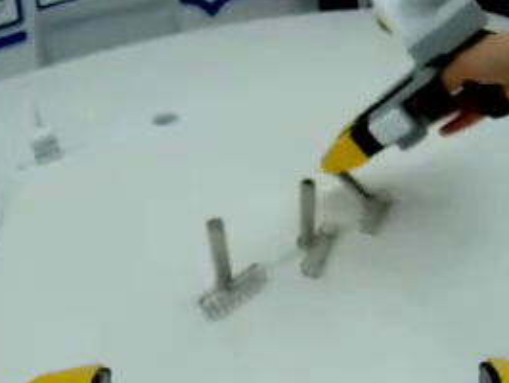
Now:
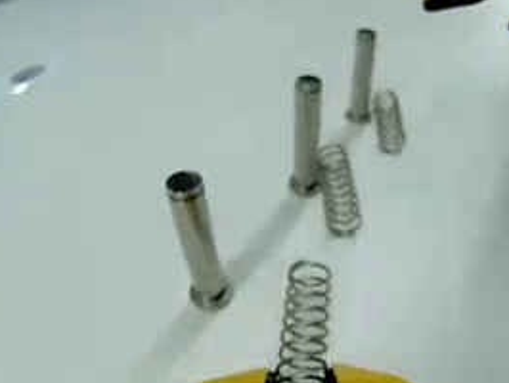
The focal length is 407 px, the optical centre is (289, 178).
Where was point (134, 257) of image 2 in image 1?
[195, 256]
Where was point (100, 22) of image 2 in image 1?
[231, 85]
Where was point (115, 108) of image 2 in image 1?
[218, 163]
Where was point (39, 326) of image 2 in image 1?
[130, 276]
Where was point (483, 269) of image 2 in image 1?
[386, 320]
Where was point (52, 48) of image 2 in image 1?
[189, 100]
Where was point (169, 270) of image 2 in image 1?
[209, 267]
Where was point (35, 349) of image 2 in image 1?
[124, 285]
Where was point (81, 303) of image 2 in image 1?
[157, 271]
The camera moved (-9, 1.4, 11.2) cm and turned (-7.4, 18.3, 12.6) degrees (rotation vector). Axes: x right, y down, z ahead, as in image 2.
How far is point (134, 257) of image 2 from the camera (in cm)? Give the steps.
Same point in image 1: (195, 256)
Lens distortion: too large to triangulate
Depth ≈ 16.8 cm
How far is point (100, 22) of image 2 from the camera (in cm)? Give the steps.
Same point in image 1: (231, 85)
Lens distortion: too large to triangulate
Depth ≈ 45.5 cm
